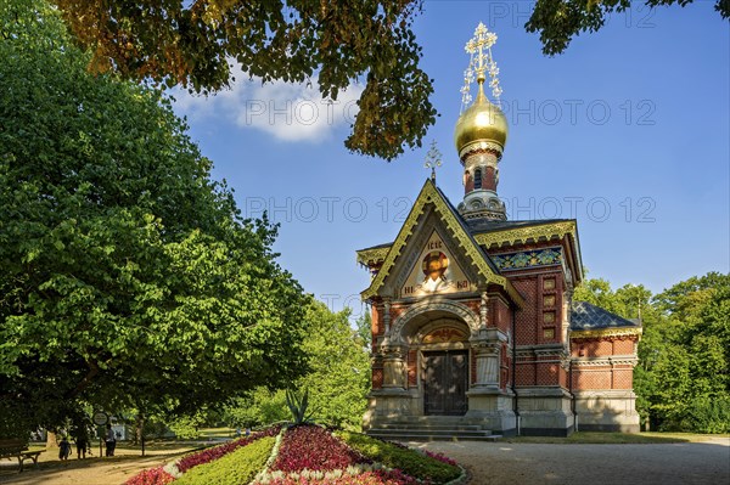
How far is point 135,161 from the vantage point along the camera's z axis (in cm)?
1482

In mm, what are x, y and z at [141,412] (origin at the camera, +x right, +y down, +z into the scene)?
(-8138, 6209, 18469)

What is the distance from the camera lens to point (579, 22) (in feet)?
29.5

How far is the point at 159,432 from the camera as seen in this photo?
40219 mm

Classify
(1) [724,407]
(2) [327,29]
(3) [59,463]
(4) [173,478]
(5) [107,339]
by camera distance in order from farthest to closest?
(1) [724,407] > (3) [59,463] > (5) [107,339] > (4) [173,478] > (2) [327,29]

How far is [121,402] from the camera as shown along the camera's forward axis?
17.4m

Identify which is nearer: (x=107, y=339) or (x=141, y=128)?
(x=107, y=339)

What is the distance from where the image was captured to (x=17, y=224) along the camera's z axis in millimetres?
11078

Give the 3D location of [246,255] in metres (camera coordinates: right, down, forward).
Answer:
(-3.81, 0.43, 16.27)

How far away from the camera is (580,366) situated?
91.9 feet

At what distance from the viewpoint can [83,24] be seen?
6457 millimetres

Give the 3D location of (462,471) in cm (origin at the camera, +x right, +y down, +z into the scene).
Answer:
(200, 467, 1035)

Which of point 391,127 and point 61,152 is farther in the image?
point 61,152

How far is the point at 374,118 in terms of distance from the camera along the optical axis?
7535mm

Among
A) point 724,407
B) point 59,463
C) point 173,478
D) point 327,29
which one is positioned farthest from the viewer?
point 724,407

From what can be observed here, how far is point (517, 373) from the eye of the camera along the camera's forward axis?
24062mm

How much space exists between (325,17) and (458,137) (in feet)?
97.9

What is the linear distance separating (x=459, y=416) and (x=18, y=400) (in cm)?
1625

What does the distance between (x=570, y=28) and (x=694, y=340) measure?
34.5 meters

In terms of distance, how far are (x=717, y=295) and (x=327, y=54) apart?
130 feet

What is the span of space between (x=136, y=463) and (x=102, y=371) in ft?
13.2

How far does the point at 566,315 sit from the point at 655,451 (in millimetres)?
13173

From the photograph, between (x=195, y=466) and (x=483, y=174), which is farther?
(x=483, y=174)
